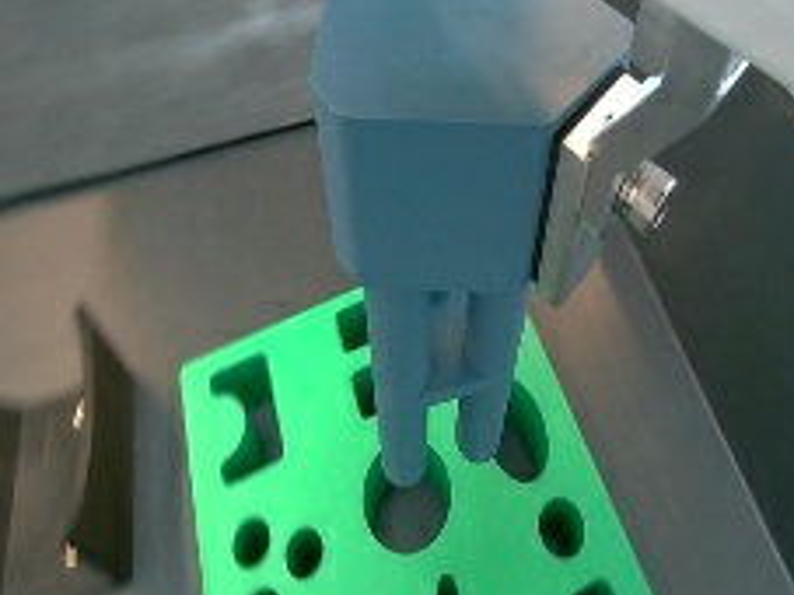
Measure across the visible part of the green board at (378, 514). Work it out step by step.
Actual span: about 23.7 cm
Endpoints: (201, 534), (604, 489)
Span in the image = sqrt((604 - 201)^2 + (534 - 489)^2) = 406 px
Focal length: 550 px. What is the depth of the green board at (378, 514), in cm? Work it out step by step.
Depth = focal length * actual span / span in the image = 550 * 23.7 / 406 = 32.1 cm
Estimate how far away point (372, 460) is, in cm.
33.3
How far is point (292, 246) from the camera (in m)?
0.470
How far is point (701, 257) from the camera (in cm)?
39.8
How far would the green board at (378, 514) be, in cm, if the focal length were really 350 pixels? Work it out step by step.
Depth = focal length * actual span / span in the image = 350 * 23.7 / 406 = 20.4 cm
